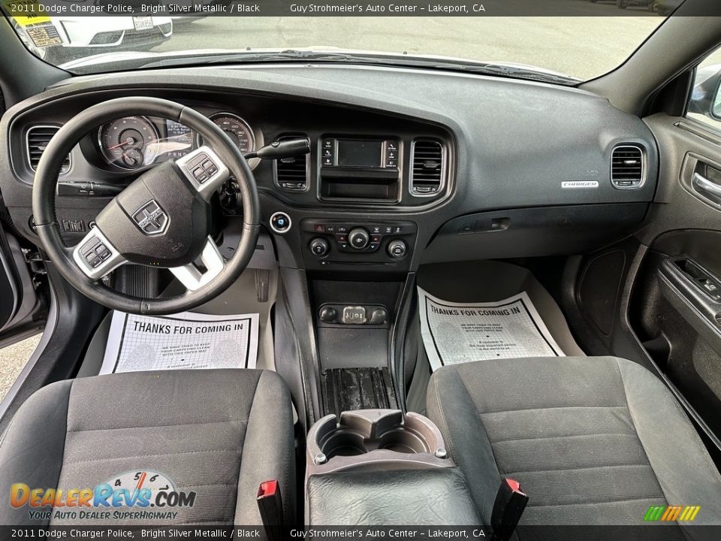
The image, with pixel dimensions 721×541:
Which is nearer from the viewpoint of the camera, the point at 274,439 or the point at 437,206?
the point at 274,439

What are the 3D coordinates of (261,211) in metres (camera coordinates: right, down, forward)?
(-0.30, -0.18, 1.49)

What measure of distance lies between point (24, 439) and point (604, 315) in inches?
75.8

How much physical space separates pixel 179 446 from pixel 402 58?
1.43 m

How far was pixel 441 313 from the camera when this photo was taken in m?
2.14

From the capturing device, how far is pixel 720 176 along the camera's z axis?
142cm

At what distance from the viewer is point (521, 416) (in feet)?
4.10

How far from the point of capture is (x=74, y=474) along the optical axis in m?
1.04

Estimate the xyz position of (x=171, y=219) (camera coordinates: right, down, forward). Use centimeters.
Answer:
(-42, -11, 108)

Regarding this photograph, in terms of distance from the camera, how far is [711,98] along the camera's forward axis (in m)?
1.62

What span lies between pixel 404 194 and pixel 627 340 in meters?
1.04

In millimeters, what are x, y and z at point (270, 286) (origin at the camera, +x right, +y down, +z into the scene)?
(-386, 70, 2102)

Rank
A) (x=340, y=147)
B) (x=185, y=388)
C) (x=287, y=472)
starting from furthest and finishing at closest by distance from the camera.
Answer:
1. (x=340, y=147)
2. (x=185, y=388)
3. (x=287, y=472)

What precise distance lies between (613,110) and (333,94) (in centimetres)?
104

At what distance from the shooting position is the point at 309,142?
1.42 meters

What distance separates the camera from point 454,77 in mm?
1689

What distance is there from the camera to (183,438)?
112cm

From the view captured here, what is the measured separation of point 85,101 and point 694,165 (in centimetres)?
178

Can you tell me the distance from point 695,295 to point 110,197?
1792mm

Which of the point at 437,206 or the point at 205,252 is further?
the point at 437,206

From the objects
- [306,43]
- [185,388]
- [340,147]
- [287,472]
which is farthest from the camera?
[306,43]

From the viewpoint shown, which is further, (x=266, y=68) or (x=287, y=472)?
(x=266, y=68)

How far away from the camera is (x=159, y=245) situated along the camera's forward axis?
3.56 feet
